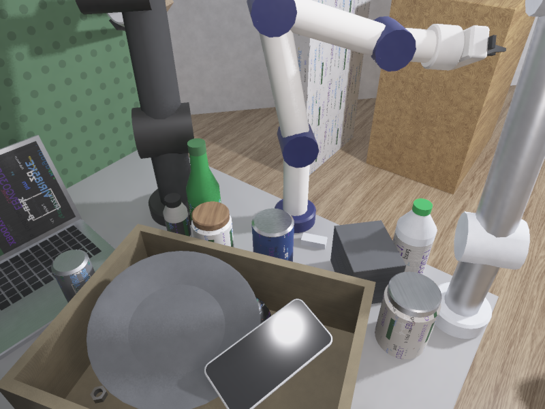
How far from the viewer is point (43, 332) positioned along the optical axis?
550 mm

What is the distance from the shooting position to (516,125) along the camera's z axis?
49.7cm

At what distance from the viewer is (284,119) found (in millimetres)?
720

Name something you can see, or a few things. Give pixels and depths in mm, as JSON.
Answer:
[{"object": "phone", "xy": [268, 356], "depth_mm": 535}, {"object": "box", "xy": [366, 254], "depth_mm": 694}, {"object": "block", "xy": [314, 240], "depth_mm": 829}, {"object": "bottle", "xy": [176, 215], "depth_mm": 791}]

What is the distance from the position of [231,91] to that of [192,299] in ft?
7.88

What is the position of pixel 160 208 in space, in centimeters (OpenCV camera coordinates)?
(-23.3, 0.9, 87.6)

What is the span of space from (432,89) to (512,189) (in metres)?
1.58

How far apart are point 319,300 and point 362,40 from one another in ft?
1.34

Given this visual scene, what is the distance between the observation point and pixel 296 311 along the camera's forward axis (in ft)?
1.87

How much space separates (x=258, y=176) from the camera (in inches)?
91.37

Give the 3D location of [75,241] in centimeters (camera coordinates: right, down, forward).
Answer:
(-39.1, 7.4, 83.5)

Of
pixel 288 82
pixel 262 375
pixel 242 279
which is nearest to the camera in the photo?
pixel 262 375

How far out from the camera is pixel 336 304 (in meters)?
0.65

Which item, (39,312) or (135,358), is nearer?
(135,358)

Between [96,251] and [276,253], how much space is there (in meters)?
0.35

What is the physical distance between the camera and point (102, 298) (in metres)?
0.58

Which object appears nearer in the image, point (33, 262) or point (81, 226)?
point (33, 262)

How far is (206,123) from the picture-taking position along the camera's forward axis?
279.4 centimetres
